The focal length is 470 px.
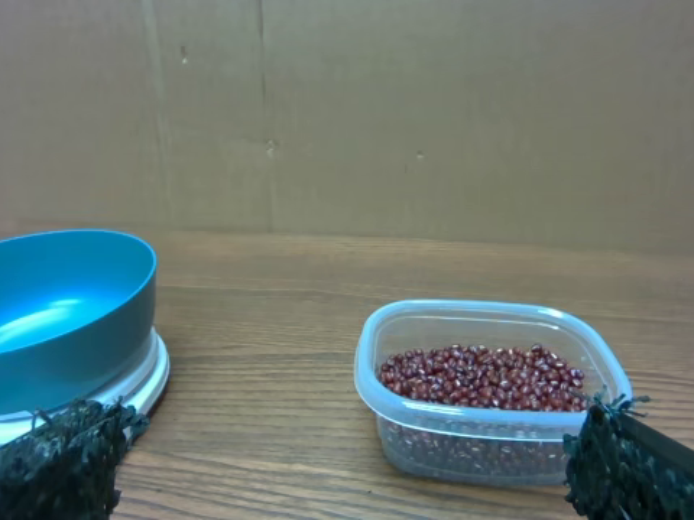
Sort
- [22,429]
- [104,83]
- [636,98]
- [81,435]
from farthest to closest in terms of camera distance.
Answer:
[104,83] → [636,98] → [22,429] → [81,435]

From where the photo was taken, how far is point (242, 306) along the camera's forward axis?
0.479 metres

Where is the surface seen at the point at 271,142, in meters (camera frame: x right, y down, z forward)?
(-0.096, -0.150, 0.599)

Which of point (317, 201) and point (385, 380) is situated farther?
point (317, 201)

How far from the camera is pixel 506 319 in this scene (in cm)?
33.9

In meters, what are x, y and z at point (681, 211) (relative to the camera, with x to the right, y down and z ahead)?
(0.414, -0.060, 0.568)

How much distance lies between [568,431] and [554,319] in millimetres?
105

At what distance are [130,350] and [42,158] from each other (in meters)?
0.475

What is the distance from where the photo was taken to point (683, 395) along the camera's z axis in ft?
1.165

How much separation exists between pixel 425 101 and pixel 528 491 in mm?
427

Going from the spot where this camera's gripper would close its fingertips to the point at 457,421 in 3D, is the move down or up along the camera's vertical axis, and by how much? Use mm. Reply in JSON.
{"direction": "down", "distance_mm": 50}

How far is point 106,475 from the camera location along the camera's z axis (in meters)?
0.091

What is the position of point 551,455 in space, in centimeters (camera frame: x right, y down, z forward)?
(11.4, 10.9, 25.8)

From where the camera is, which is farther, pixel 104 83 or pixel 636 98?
pixel 104 83

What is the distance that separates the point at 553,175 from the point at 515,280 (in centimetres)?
15.2

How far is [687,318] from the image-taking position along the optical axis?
1.472 ft

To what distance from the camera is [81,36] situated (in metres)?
0.572

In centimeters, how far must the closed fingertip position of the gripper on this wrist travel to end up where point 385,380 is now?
23.6

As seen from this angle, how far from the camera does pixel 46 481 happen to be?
0.245 ft

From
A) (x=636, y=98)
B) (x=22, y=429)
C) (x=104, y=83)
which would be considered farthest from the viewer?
(x=104, y=83)

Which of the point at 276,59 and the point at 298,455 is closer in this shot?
the point at 298,455

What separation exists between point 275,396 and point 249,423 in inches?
1.22

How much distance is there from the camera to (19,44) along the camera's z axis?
23.03 inches

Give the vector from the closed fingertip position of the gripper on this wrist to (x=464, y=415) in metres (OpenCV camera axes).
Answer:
(0.061, 0.047, 0.150)

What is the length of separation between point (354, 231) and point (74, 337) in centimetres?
41.2

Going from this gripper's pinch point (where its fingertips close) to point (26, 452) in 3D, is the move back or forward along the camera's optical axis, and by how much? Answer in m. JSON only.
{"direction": "back", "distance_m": 0.024}

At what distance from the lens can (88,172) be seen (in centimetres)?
65.0
